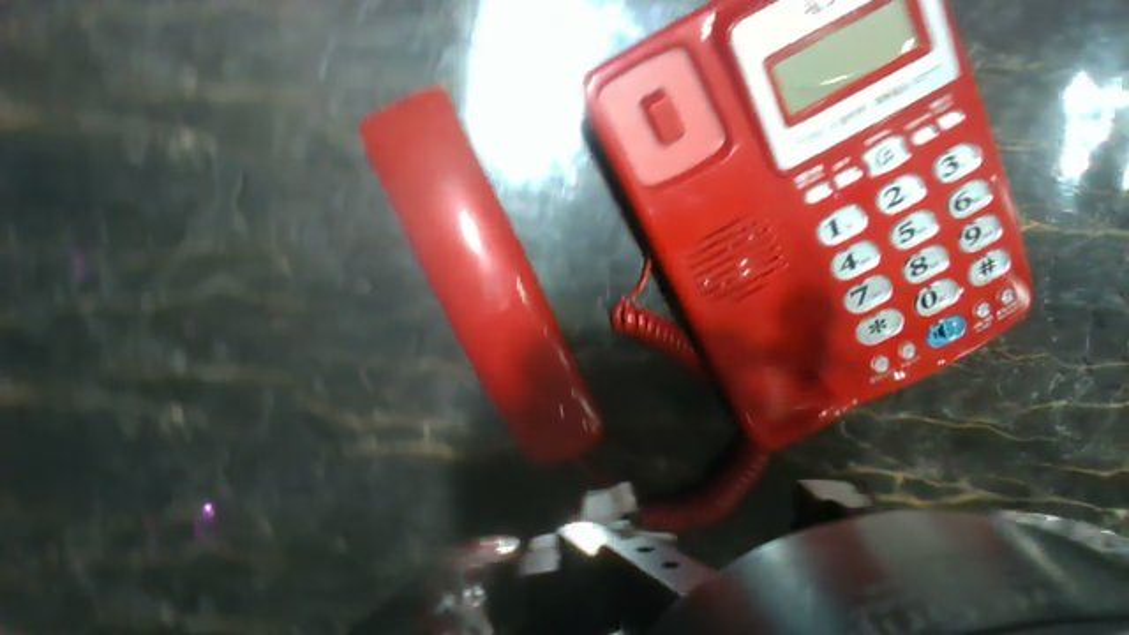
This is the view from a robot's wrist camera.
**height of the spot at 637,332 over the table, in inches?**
0.6 inches

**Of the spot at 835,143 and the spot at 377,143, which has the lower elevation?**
The spot at 377,143

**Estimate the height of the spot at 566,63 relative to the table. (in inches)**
0.0 inches

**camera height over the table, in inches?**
16.4 inches

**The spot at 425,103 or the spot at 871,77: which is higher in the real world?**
The spot at 871,77

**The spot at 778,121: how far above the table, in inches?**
2.5 inches

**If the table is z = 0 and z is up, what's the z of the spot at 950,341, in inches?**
1.3 inches

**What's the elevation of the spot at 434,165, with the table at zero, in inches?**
1.4 inches

